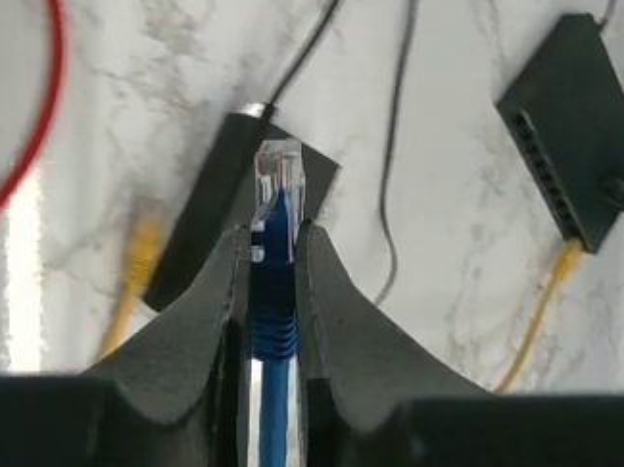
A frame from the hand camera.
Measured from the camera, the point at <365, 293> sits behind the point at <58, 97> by 15 cm.
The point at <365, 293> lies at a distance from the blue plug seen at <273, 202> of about 34 cm.
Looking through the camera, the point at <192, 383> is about 8 cm away.
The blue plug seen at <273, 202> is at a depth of 14 cm.
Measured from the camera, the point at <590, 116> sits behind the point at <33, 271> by 22 cm.
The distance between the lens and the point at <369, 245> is 47 cm.
